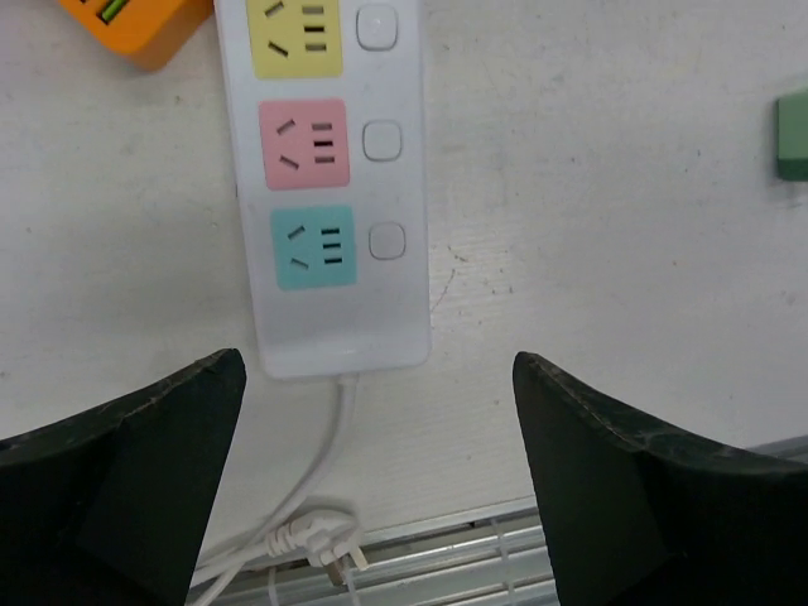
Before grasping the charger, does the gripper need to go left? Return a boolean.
true
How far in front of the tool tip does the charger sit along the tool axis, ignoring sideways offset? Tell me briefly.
109 mm.
